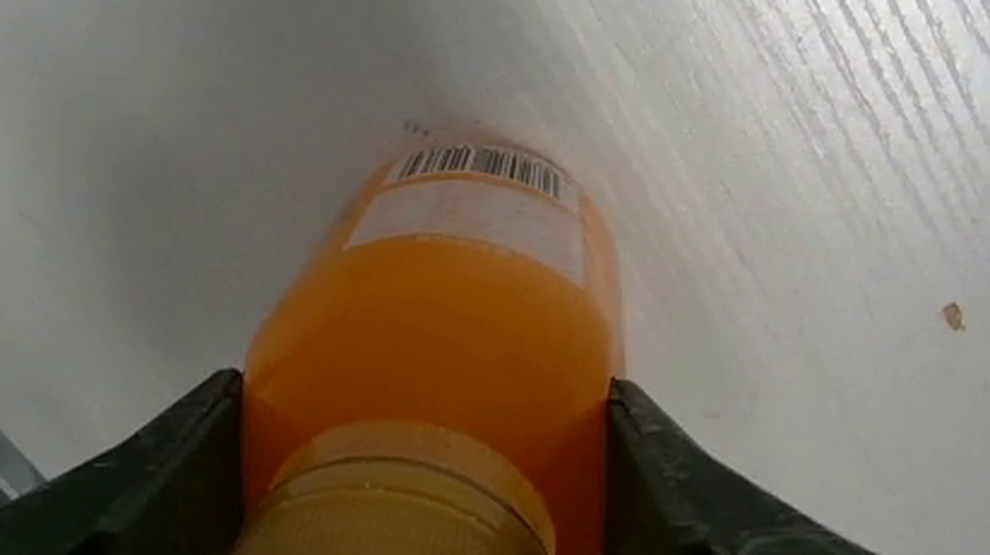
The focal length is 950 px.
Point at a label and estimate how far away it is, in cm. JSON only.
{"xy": [488, 212], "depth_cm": 15.1}
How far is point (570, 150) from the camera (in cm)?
19.0
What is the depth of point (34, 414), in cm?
22.9
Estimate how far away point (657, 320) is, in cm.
20.4
